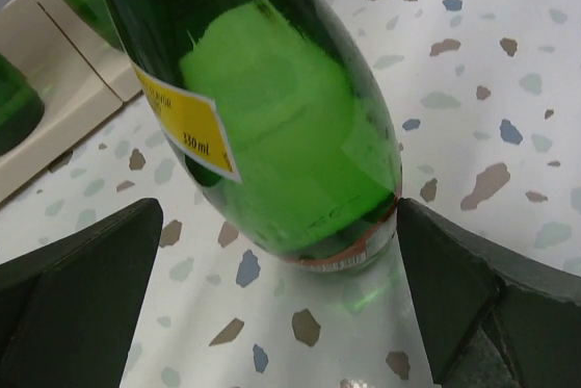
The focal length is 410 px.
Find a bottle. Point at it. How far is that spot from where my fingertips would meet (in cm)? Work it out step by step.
Where the fingertips would meet: pixel (278, 208), depth ≈ 14.8 cm
Bottle: pixel (263, 92), depth ≈ 9.3 cm
Forward = object depth − fingertip depth = 9.3 − 14.8 = -5.5 cm
Right of the fingertips ≈ 0.0 cm
Down from the fingertips ≈ -3.6 cm
Straight-line distance = √(forward² + right² + down²) = √((-5.5)² + 0.0² + (-3.6)²) = 6.6 cm
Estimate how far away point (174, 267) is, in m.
0.218
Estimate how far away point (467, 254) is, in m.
0.093
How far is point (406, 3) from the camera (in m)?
0.285
